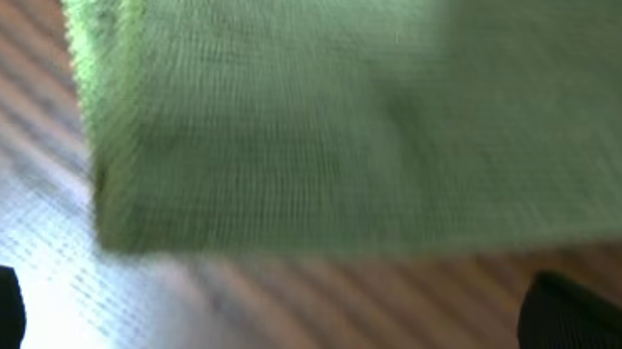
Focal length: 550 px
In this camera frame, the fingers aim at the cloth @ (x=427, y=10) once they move up.
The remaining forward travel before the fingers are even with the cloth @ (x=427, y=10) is 9 cm.
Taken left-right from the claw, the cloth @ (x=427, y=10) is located 5 cm right.
